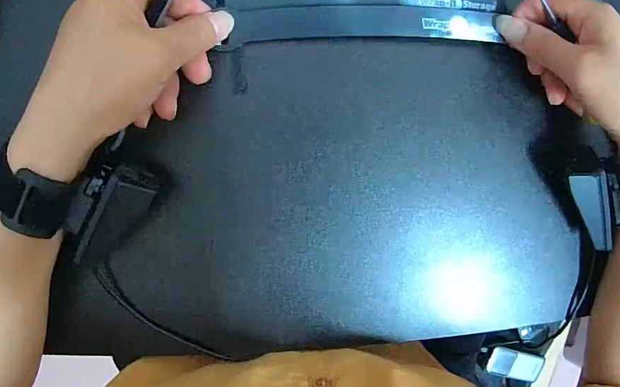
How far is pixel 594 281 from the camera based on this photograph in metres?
0.28

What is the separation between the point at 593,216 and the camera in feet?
0.82

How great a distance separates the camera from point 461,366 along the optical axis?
48.3cm

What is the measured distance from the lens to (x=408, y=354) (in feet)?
1.25

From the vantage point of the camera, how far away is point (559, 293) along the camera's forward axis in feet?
0.97

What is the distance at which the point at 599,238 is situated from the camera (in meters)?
0.26

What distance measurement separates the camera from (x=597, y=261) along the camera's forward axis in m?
0.28
